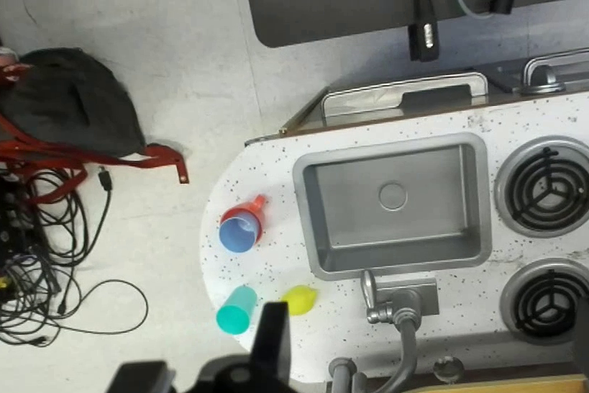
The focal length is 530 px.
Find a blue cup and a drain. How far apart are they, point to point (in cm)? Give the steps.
Blue cup: pixel (234, 314), depth: about 70.9 cm
Drain: pixel (393, 195), depth: about 76.1 cm
Gap across the image: about 27.5 cm
Depth gap = 76.1 - 70.9 = 5.2 cm
Total distance = sqrt(gap across the image^2 + depth gap^2) = sqrt(27.5^2 + 5.2^2) = 28.0 cm
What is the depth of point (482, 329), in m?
0.760
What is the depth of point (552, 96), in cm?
63.3
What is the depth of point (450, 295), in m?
0.742
